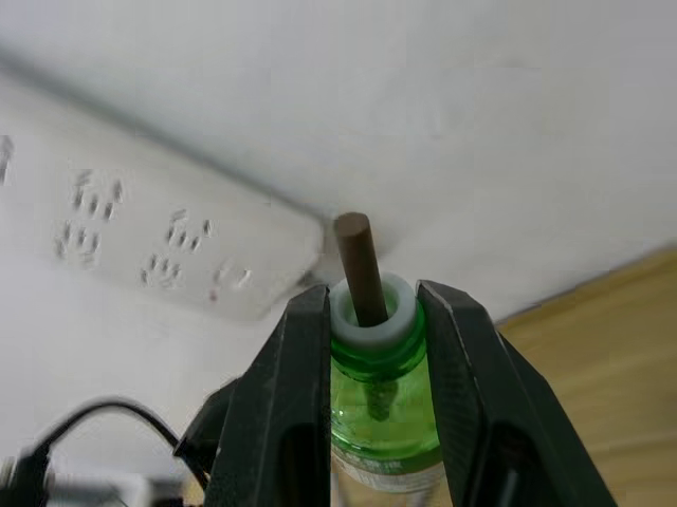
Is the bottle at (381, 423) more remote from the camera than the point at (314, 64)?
No

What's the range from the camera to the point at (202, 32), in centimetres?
15.5 cm

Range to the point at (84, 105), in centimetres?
17.2 cm

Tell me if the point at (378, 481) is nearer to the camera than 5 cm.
No

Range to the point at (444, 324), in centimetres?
8.0 cm

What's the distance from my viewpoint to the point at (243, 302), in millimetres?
248 mm

